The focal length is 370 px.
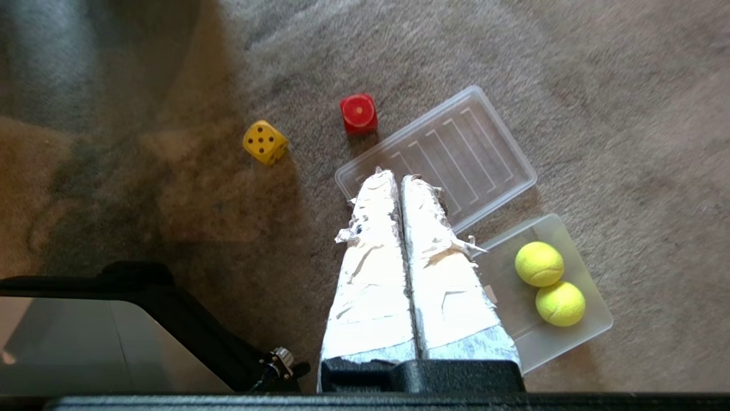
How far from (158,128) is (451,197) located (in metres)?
0.482

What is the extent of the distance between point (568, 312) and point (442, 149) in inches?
11.74

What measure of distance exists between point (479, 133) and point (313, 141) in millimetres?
263

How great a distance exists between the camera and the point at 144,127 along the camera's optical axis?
59.1cm

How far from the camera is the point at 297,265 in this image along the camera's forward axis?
0.583 metres

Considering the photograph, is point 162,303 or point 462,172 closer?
point 162,303

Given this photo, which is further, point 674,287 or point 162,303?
point 674,287

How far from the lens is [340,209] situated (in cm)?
58.5

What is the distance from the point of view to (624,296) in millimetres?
581

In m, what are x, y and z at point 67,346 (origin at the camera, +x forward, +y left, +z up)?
(0.352, 0.289, -0.133)

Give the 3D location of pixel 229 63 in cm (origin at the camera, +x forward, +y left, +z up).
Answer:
(59.3, 22.3, 23.3)

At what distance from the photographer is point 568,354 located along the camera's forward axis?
58.0cm

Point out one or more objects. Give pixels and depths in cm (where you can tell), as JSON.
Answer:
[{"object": "red die", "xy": [359, 113], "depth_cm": 54.0}, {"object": "clear box", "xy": [592, 334]}, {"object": "yellow die", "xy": [264, 142], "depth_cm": 53.8}, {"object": "flat ribbed lid", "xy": [439, 154], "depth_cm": 58.1}, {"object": "carpet", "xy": [599, 86], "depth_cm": 58.9}]

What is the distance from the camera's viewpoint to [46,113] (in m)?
0.592

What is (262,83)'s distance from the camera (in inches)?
23.28

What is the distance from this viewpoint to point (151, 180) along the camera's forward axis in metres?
0.588

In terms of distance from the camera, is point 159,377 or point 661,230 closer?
point 159,377

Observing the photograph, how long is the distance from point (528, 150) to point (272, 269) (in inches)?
17.65
